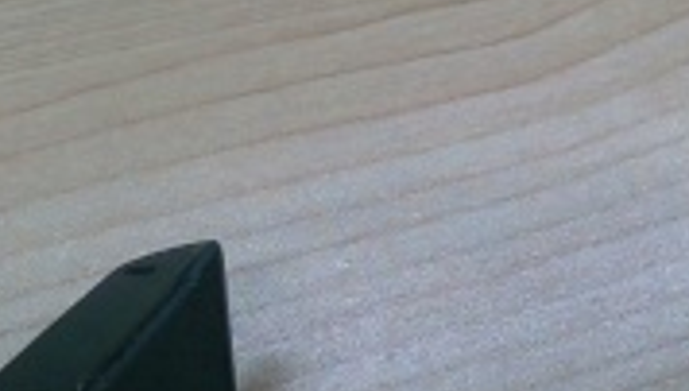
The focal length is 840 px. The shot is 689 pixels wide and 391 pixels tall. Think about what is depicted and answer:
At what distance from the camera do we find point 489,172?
11.8cm

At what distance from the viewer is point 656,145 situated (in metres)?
0.117

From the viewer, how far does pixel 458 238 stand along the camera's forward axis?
0.113 m

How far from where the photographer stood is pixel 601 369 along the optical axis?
0.331ft

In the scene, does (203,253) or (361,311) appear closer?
(203,253)

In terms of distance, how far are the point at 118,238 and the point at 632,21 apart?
0.084m

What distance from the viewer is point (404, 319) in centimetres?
10.8

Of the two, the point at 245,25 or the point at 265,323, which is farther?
the point at 245,25

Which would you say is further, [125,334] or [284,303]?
[284,303]

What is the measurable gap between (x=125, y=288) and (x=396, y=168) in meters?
0.050

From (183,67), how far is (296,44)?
1.7 cm

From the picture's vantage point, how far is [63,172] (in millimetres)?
127

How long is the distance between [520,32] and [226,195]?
0.170 feet

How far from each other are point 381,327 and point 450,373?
11mm

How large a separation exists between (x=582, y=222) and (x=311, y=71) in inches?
1.87

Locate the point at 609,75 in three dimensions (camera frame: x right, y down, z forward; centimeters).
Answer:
(4.0, -1.8, 12.5)

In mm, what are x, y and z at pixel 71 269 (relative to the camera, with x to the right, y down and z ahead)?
(-36, 10, 118)

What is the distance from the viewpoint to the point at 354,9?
0.451 ft

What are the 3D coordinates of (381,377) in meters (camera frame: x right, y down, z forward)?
(0.005, 0.023, 0.104)

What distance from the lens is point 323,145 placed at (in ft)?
0.407

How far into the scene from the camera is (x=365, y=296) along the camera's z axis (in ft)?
0.362

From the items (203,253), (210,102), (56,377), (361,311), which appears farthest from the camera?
(210,102)

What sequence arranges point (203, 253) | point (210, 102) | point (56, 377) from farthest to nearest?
1. point (210, 102)
2. point (203, 253)
3. point (56, 377)
